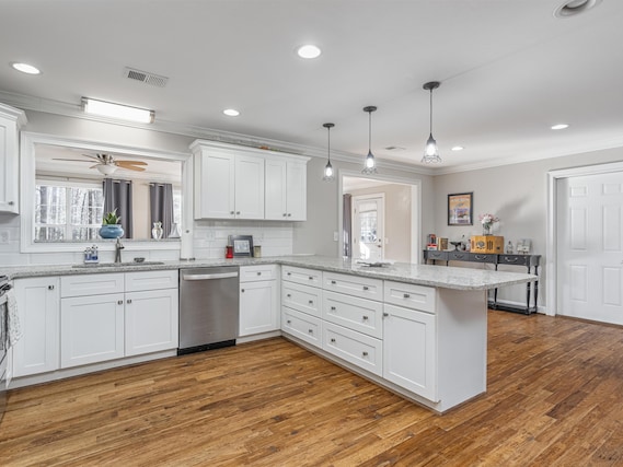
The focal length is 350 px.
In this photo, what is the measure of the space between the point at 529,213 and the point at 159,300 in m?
5.19

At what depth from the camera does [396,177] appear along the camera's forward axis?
19.8ft

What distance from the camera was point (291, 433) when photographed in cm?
214

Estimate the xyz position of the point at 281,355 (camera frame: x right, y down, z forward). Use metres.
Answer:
(-0.30, 1.21, 3.47)

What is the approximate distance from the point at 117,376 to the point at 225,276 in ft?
4.17

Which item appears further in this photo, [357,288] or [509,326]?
[509,326]

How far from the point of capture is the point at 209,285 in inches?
140

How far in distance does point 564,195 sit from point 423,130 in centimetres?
252

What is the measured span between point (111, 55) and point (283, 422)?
107 inches

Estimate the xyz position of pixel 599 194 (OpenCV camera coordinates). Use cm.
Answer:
(378, -52, 469)

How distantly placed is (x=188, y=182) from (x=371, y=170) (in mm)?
2070

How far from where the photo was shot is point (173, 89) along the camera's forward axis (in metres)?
2.97

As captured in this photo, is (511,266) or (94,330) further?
(511,266)

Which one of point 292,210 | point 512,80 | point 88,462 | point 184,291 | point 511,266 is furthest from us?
point 511,266

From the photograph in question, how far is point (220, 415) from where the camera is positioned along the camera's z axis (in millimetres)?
2347

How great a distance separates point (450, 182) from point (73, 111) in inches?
223

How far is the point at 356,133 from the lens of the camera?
4290 mm

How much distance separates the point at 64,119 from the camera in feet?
10.9

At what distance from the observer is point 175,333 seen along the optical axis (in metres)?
3.39

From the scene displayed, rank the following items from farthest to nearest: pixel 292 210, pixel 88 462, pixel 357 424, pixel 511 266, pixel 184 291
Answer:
pixel 511 266 → pixel 292 210 → pixel 184 291 → pixel 357 424 → pixel 88 462

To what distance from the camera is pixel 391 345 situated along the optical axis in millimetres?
2620

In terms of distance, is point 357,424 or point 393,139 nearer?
point 357,424

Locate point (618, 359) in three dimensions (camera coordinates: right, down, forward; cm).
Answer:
(288, 118, 336)
